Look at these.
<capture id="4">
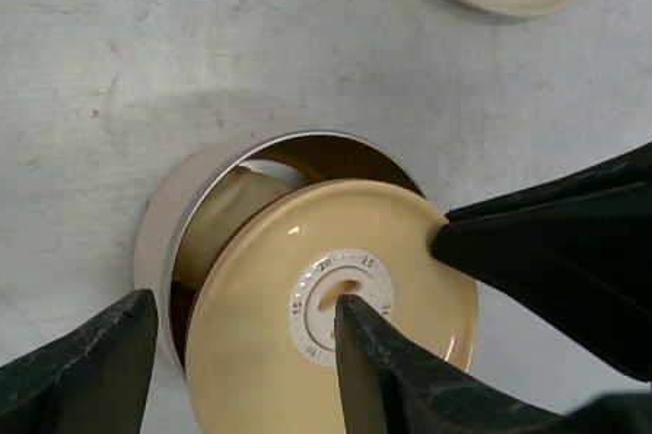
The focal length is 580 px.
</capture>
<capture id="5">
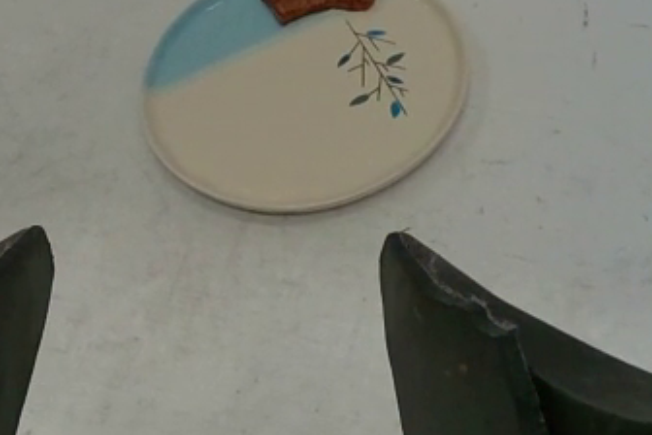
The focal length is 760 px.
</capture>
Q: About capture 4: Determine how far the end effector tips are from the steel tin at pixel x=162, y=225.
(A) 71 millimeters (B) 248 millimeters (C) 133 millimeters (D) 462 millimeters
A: A
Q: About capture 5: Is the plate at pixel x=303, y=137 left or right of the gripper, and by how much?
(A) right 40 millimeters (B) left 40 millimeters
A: A
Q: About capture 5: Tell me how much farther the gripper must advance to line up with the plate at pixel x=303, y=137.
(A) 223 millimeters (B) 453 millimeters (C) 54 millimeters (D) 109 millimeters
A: A
